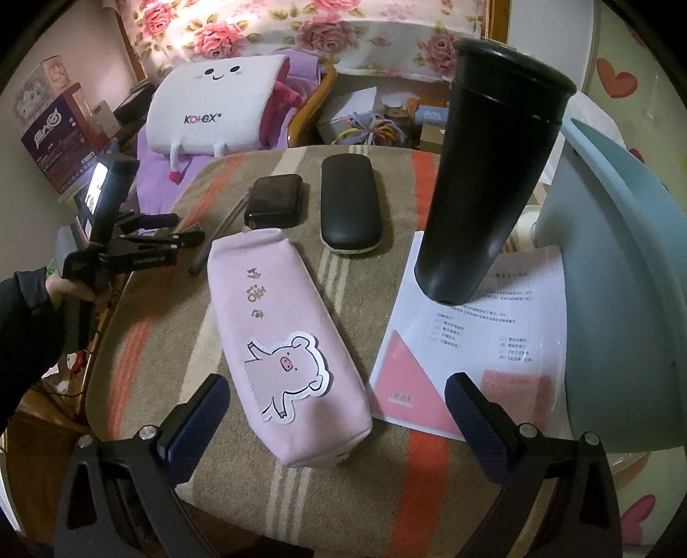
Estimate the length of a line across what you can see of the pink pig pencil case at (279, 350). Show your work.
Physical size: about 8.4 cm
Edges: (230, 370), (336, 329)
Size in the image = sqrt((336 - 230)^2 + (370 - 329)^2) = 114 px
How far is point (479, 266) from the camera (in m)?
0.18
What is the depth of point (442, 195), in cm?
15.1
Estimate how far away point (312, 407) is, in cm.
16.3
